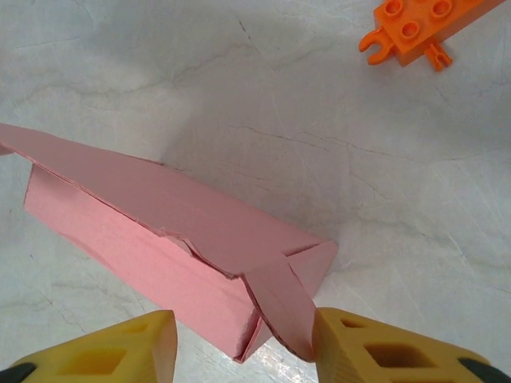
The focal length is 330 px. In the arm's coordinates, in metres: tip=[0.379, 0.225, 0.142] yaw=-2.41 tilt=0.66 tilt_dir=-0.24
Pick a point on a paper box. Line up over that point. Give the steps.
Paper box: at (239, 273)
Going straight down, the gripper lands at: (319, 273)
Error right in the image ≈ 0.001 m
Error up in the image ≈ 0.016 m
Image right, in the arm's axes = (cos(yaw), sin(yaw)) = (cos(-2.41), sin(-2.41)) = (-0.744, -0.668)
Image up, in the arm's axes = (-sin(yaw), cos(yaw)) = (0.668, -0.744)
Move = error right · image right + error up · image up = 0.001 · (-0.744, -0.668) + 0.016 · (0.668, -0.744) = (0.010, -0.013) m
Goal = tip + move = (0.379, 0.225) + (0.010, -0.013) = (0.389, 0.212) m
Length of the move = √(0.010² + (-0.013)²) = 0.016 m
Lined up already (within 0.02 m)? 0.016 < 0.02, so yes
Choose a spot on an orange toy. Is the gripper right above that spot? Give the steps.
Orange toy: at (413, 27)
Going straight down, the gripper lands at: (319, 273)
Error right in the image ≈ 0.055 m
Error up in the image ≈ 0.132 m
Image right, in the arm's axes = (cos(yaw), sin(yaw)) = (cos(-2.41), sin(-2.41)) = (-0.744, -0.668)
Image up, in the arm's axes = (-sin(yaw), cos(yaw)) = (0.668, -0.744)
Move = error right · image right + error up · image up = 0.055 · (-0.744, -0.668) + 0.132 · (0.668, -0.744) = (0.047, -0.135) m
Goal = tip + move = (0.379, 0.225) + (0.047, -0.135) = (0.426, 0.090) m
Length of the move = √(0.047² + (-0.135)²) = 0.143 m
Lined up (within 0.02 m)? 0.143 ≥ 0.02, so no
